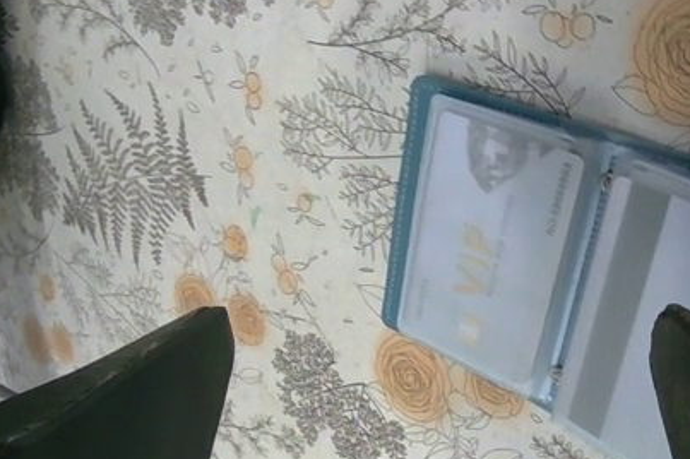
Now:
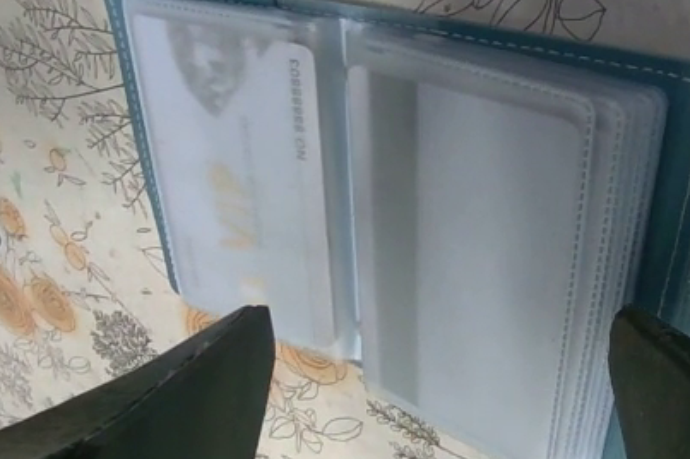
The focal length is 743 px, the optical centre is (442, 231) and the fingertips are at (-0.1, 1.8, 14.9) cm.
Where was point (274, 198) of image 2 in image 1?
[515, 260]
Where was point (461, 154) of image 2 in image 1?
out of view
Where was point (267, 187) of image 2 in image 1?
[513, 251]
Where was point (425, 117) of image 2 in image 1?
[671, 220]
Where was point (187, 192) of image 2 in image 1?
[437, 244]
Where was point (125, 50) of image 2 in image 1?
[417, 133]
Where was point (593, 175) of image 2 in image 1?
out of view
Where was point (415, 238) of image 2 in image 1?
[636, 308]
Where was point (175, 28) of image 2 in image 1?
[475, 126]
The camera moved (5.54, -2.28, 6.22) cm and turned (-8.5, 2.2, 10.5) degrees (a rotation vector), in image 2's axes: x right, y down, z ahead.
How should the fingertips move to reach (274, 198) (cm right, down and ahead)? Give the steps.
In image 1: (515, 260)
Lens distortion: small
Corrected for the turn = (515, 260) rotated by (8.5, -2.2, -10.5) degrees = (481, 139)
Disparity in x = 481 - 274 = 207 px
Pixels from centre = 481 - 442 = 39 px
Depth = (focal length * move right - pixels from centre * move ahead) / disparity = (743 * 5.54 - 39 * 6.22) / 207 = (4116.22 - 242.58) / 207 = 3873.64 / 207 = 18.7 cm
Right of the camera = (x - centre x) * depth / focal length = (274 - 442) * 18.7 / 743 = -4.2 cm
Down from the camera = (y - centre y) * depth / focal length = (198 - 231) * 18.7 / 743 = -0.8 cm
From the fingertips = (right, down, depth) - fingertips = (-4.2, -0.8, 18.7) - (-0.1, 1.8, 14.9) = (-4.1, -2.6, 3.8) cm
Would closing now pinch that exact spot? no
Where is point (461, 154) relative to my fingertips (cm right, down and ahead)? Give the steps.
In image 1: out of view, so can't triangulate
Depth by eye ≈ 14.7 cm
Right of the camera = (x - centre x) * depth / focal length = (461 - 442) * 14.7 / 743 = 0.4 cm
Down from the camera = (y - centre y) * depth / focal length = (154 - 231) * 14.7 / 743 = -1.5 cm
From the fingertips = (right, down, depth) - fingertips = (0.4, -1.5, 14.7) - (-0.1, 1.8, 14.9) = (0.5, -3.3, -0.2) cm
Would closing now pinch that exact spot? no
